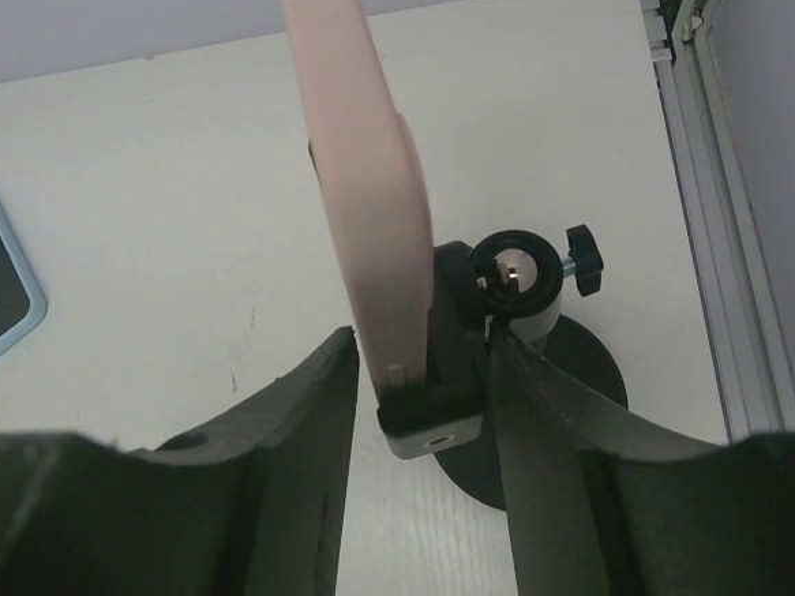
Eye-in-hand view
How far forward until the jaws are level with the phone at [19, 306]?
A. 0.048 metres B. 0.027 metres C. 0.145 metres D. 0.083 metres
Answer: C
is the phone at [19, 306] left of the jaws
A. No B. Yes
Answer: B
